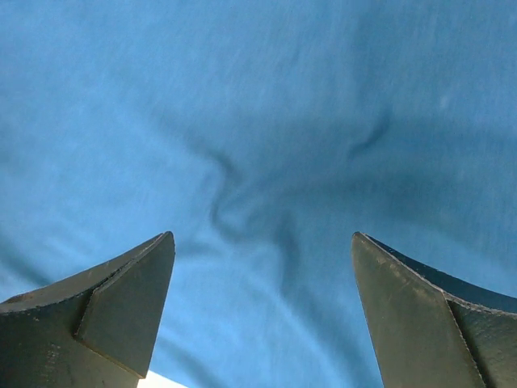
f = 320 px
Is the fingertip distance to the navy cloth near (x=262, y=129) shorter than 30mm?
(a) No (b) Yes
(a) No

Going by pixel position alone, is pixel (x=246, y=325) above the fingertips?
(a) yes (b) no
(b) no

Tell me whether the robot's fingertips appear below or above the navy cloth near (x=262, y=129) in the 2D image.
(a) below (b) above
(a) below

